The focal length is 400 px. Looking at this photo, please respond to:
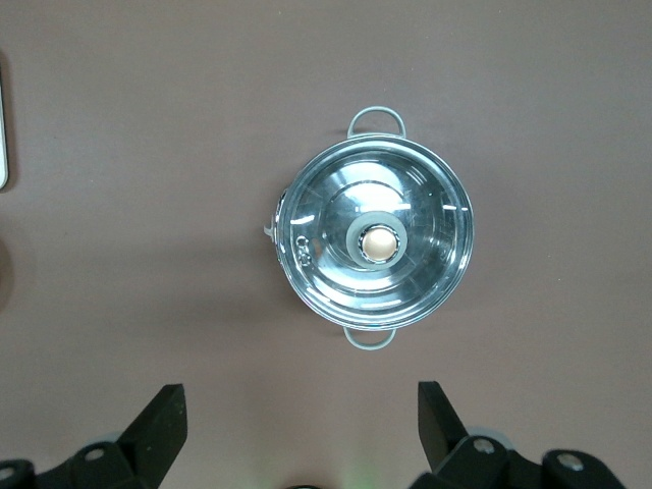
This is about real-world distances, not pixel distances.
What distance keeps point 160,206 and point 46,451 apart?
1.588ft

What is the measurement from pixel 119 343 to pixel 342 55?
576 mm

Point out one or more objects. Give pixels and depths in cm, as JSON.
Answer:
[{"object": "lidded steel pot", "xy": [375, 242], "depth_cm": 43.5}, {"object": "brown counter", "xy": [153, 122], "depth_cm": 58.8}]

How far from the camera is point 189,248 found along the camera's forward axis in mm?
619

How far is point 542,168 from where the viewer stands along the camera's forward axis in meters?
0.589

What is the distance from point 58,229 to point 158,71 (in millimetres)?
293

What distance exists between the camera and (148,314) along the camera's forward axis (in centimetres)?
63.8

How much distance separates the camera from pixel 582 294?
0.621m

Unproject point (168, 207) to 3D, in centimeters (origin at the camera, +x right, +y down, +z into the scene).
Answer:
(-24.8, -6.0, 60.9)

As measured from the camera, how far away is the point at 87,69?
57.6 centimetres

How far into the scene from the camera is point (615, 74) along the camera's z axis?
0.564 metres

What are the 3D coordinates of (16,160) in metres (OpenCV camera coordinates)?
(-0.479, -0.132, 0.600)

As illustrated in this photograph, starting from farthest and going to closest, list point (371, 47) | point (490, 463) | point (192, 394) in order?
1. point (192, 394)
2. point (371, 47)
3. point (490, 463)

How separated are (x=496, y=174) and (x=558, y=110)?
0.126 m

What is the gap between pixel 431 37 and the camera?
1.840ft

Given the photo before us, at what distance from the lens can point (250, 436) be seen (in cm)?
67.0

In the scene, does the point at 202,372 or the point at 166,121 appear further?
the point at 202,372

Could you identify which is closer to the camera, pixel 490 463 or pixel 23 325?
pixel 490 463
